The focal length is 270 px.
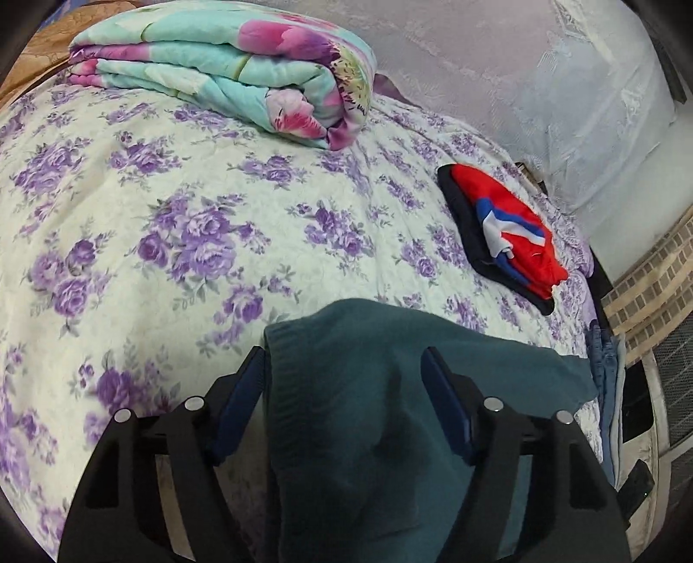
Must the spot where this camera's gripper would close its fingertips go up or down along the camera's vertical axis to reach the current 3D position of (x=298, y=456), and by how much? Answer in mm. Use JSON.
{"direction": "down", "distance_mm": 32}

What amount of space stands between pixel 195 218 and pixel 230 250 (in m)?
0.03

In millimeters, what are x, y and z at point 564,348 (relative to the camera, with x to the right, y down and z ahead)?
(419, 122, 366)

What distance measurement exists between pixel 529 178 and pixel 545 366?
61.6 cm

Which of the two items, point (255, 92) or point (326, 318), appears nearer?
point (326, 318)

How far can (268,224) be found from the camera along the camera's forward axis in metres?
0.15

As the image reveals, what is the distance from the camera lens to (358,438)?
101mm

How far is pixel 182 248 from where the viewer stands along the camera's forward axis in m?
0.12

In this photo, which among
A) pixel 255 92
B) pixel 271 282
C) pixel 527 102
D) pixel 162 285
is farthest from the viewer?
pixel 527 102

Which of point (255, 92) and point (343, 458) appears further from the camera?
point (255, 92)

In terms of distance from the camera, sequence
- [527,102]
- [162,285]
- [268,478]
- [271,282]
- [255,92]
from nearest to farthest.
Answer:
[268,478], [162,285], [271,282], [255,92], [527,102]

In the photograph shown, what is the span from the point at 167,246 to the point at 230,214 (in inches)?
1.75

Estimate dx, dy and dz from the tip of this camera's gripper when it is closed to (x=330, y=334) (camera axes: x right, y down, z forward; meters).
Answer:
(-0.005, -0.013, -0.015)

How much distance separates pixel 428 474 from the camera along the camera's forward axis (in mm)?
113

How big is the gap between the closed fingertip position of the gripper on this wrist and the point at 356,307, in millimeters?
25

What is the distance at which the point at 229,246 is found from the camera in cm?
13.4

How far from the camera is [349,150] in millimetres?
253

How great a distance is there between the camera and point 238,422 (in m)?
0.08

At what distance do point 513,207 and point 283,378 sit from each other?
411 mm

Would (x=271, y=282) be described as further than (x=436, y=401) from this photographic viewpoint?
Yes

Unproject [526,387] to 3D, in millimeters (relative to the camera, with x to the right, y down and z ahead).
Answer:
(193, 109, 218)

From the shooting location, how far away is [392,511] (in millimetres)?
90

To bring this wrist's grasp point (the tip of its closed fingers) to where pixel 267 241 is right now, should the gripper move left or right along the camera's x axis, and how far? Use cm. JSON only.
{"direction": "left", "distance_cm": 4.3}

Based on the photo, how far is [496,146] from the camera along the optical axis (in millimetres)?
529

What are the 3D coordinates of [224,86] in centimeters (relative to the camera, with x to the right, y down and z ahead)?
(-11.4, -19.0, 18.5)

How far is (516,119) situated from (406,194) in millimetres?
513

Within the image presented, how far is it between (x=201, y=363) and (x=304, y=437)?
0.05 metres
